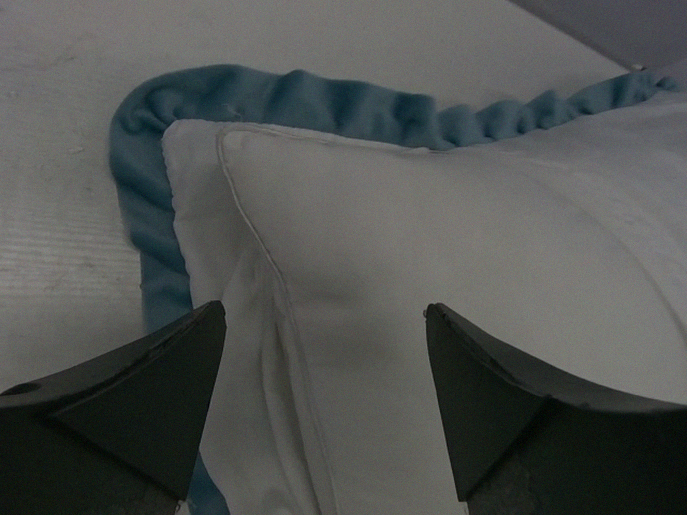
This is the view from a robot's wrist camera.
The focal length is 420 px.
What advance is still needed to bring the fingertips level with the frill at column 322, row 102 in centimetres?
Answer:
23.9 cm
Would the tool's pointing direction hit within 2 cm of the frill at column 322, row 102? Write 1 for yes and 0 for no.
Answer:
0
